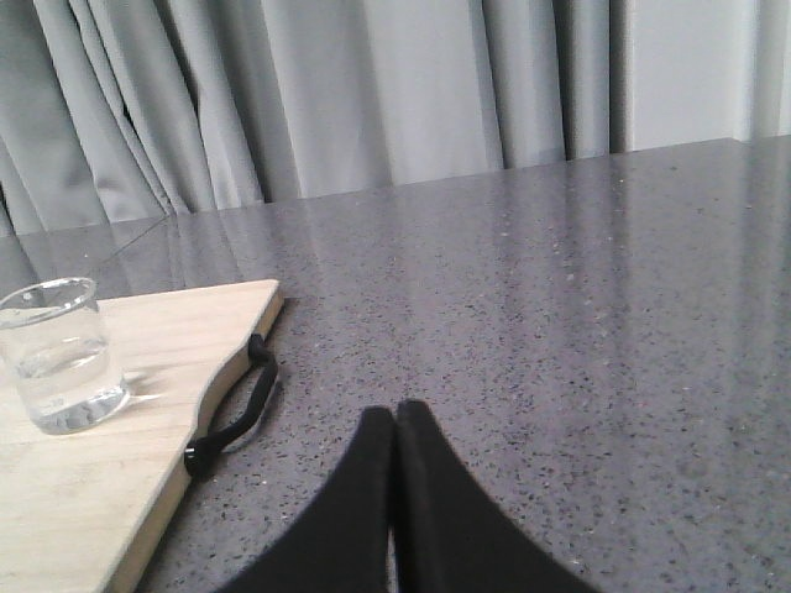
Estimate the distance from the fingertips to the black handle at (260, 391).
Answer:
The gap from the gripper tips to the black handle at (260, 391) is around 20.3 centimetres.
